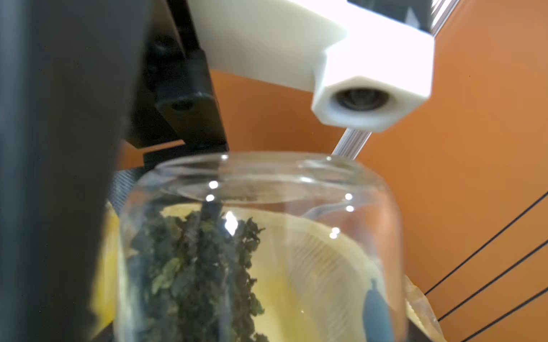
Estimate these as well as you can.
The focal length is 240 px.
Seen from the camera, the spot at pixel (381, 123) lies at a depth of 9.7 cm.
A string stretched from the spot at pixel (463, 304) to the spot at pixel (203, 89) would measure 50.2 cm.
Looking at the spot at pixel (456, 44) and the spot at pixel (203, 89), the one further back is the spot at pixel (456, 44).
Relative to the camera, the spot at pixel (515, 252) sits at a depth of 35.8 cm.
